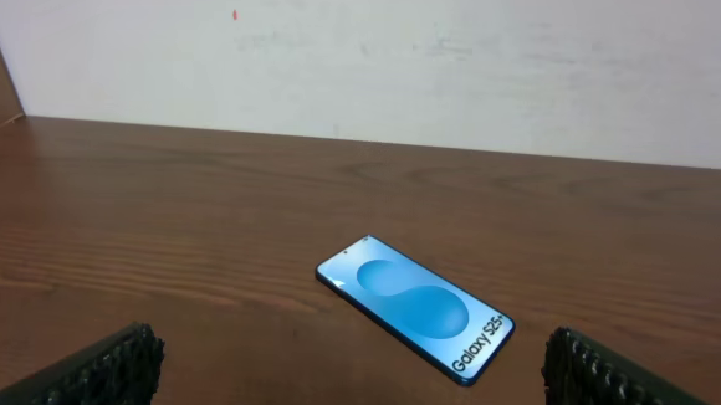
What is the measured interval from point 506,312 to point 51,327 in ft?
1.137

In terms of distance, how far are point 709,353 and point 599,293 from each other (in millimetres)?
82

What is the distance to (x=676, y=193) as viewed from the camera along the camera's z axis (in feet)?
1.771

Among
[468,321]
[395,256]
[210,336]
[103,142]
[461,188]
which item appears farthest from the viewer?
[103,142]

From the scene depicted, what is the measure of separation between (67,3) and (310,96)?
0.328 m

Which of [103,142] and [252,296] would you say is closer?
[252,296]

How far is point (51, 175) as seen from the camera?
1.519ft

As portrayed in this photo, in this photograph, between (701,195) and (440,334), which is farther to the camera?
(701,195)

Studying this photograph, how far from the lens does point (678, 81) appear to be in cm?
55.7

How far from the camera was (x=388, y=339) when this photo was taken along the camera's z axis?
0.300 m

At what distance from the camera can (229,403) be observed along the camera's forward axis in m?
0.248

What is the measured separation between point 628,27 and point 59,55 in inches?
30.05

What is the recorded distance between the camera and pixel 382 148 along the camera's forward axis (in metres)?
0.594

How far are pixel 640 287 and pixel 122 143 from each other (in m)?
0.633

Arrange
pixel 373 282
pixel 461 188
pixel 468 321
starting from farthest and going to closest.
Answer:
pixel 461 188
pixel 373 282
pixel 468 321

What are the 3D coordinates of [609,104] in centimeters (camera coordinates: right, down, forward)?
(35.4, -13.8, 57.4)

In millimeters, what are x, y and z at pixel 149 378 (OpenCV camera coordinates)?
(-48, 40, 91)

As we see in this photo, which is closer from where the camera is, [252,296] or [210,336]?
[210,336]

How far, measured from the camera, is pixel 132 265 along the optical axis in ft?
1.140

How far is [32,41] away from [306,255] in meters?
0.502

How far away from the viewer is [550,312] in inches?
13.19

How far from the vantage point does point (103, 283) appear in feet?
1.071

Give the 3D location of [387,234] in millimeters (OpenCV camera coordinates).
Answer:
(27, 33, 414)
